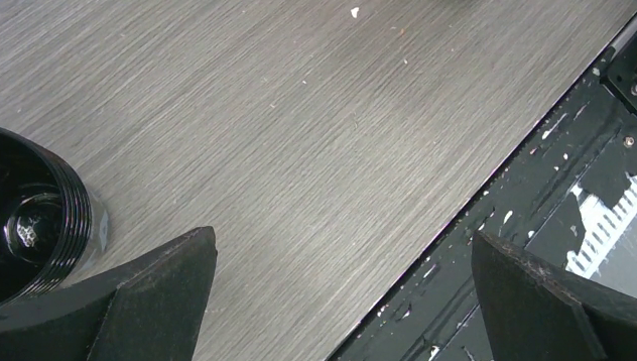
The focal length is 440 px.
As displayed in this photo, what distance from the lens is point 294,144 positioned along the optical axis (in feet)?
1.18

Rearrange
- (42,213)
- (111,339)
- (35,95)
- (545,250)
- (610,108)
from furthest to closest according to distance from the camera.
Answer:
(610,108)
(545,250)
(35,95)
(42,213)
(111,339)

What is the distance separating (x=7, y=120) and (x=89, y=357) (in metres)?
0.32

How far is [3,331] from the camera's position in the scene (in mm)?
62

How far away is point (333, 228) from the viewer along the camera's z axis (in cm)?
35.4

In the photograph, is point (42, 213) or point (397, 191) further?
point (397, 191)

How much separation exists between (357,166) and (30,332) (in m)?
0.31

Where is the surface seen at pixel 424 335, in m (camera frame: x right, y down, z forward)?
(0.088, 0.127, 0.350)

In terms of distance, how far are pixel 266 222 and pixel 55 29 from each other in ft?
0.71

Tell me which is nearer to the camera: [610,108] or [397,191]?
[397,191]

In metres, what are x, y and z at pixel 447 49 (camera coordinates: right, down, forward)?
(0.120, -0.121, 0.398)

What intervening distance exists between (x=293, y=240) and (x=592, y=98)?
32.8 centimetres

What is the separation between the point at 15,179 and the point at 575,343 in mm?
306

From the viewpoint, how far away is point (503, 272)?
114 mm

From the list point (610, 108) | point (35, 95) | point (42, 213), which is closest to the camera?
point (42, 213)

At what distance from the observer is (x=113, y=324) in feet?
0.29

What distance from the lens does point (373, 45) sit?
1.267ft

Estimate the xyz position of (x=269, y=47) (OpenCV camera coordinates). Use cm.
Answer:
(-4.0, -11.1, 37.0)

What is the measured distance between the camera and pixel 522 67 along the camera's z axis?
0.41 m

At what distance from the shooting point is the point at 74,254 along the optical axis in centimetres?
23.2

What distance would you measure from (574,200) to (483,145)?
10.2cm

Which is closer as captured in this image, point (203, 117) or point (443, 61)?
point (203, 117)

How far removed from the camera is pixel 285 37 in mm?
374
